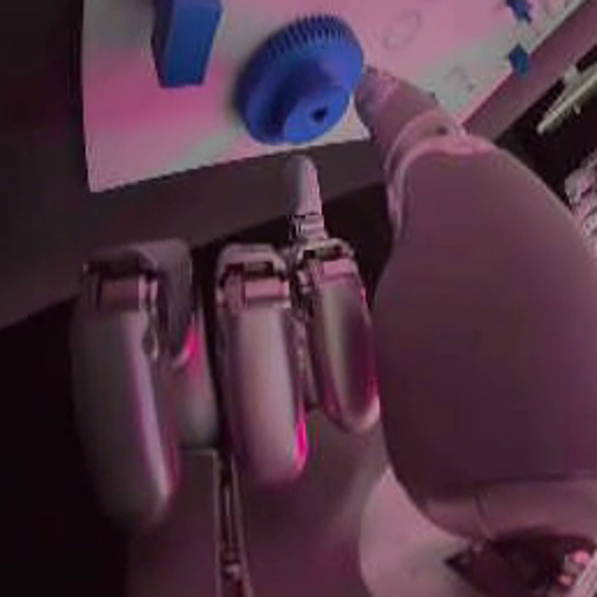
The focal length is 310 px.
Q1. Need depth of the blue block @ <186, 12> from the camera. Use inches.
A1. 2.3 inches

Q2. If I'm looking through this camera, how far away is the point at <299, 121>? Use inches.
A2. 4.9 inches

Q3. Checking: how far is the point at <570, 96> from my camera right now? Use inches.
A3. 38.7 inches

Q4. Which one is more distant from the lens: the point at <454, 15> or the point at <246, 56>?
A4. the point at <454, 15>

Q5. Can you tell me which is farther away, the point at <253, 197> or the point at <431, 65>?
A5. the point at <253, 197>

